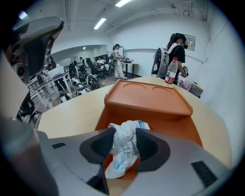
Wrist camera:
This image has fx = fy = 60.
(1) How far off is the point at (x=142, y=70) from whoever took this picture? A rough figure will do. Answer in a sentence.
Solution: The point at (x=142, y=70) sits about 2.9 m away.
(2) In this photo, does the point at (x=135, y=60) lie less than 1.3 m from the point the shot was taken from? Answer yes or no.
Solution: No
(3) Which has the larger distance to the camera, the point at (x=83, y=78) or the point at (x=100, y=51)? Tell me briefly.
Solution: The point at (x=100, y=51).
(4) From the camera, how far is the point at (x=87, y=79)? A rough figure will do. Tell me briefly.
Solution: Looks like 1.9 m.
(5) Say the depth of the point at (x=96, y=75). A rough figure will do. Tell me briefly.
Solution: Approximately 2.8 m.
(6) How far from the camera would you say the point at (x=115, y=66) is? A rough figure will do. Tell me briefly.
Solution: Depth: 2.5 m.
(7) Any idea how far the point at (x=142, y=70) is from the point at (x=100, y=51)? A rough figure will do. Answer in a sentence.
Solution: That's roughly 5.1 m.
